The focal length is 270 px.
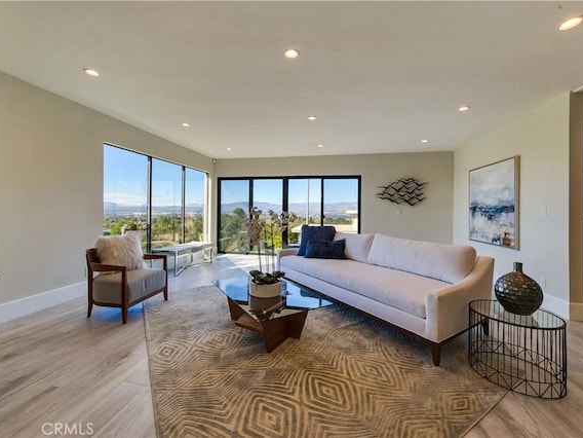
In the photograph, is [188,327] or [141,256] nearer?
[188,327]

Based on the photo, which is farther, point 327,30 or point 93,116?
point 93,116

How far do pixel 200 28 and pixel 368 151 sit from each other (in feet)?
15.9

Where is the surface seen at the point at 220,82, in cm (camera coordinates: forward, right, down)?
(290, -76, -144)

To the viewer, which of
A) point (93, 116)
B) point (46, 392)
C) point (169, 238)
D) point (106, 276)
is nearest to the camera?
point (46, 392)

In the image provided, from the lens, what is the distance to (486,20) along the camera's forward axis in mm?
1919

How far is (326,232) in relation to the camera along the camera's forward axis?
14.6 ft

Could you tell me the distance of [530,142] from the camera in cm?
367

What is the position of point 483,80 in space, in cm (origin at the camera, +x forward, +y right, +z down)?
(282, 198, -142)

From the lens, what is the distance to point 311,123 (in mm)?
4262

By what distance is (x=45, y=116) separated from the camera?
324 cm

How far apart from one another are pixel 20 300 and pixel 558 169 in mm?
6250

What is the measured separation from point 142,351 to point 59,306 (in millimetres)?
1797

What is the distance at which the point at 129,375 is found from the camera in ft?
6.44

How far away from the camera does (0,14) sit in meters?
1.94

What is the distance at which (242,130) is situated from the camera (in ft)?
15.2

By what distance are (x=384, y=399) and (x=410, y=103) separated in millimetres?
3200

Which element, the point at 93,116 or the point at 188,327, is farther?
the point at 93,116

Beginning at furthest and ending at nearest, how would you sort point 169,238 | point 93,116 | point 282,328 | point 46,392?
point 169,238 > point 93,116 > point 282,328 > point 46,392

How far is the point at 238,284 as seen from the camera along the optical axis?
10.6ft

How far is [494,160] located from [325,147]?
2.98 metres

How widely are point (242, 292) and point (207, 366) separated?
0.91 m

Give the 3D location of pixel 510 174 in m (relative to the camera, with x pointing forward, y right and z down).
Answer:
(3.99, 3.20, -0.65)
